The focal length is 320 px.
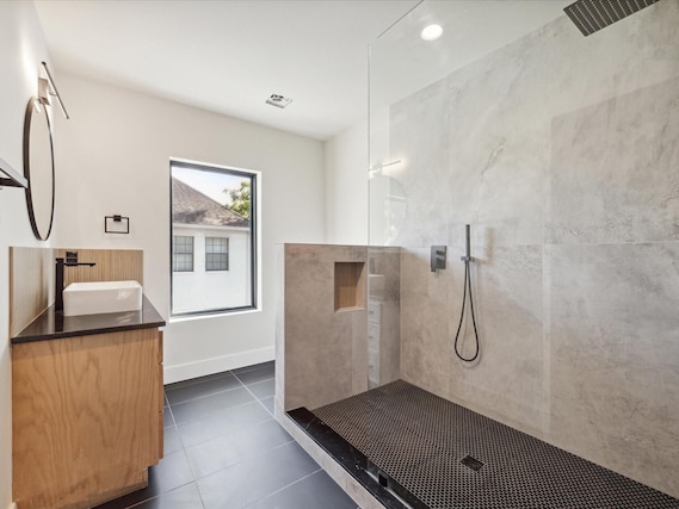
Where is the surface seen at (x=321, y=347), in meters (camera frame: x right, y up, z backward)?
(-0.14, -0.69, -2.36)

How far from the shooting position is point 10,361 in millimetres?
1260

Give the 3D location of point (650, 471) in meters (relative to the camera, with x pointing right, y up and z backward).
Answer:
(1.54, -1.07, -1.65)

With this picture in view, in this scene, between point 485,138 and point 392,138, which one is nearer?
point 485,138

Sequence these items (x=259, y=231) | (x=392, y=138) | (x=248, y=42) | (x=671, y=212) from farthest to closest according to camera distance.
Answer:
(x=259, y=231) > (x=392, y=138) > (x=248, y=42) > (x=671, y=212)

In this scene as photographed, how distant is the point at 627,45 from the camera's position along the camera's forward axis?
173 centimetres

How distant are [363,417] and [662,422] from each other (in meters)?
1.56

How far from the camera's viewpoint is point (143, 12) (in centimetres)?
186

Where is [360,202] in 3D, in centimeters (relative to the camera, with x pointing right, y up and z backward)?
(23, 58, -355)

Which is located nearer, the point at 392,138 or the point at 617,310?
the point at 617,310

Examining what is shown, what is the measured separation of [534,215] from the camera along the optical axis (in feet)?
6.86

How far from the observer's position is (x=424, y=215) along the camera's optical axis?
2.68m

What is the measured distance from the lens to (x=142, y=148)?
275cm

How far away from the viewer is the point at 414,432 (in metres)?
2.05

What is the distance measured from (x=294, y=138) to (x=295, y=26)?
1.75 metres

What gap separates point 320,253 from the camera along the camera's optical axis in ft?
7.75

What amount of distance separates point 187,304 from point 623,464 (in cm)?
336

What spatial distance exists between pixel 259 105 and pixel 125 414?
2708mm

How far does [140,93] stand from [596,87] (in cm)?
335

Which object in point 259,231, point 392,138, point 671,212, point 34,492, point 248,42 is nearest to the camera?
point 34,492

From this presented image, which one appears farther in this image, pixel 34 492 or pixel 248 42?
pixel 248 42

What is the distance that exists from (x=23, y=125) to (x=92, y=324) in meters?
1.12

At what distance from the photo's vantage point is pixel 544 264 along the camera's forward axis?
2048 mm
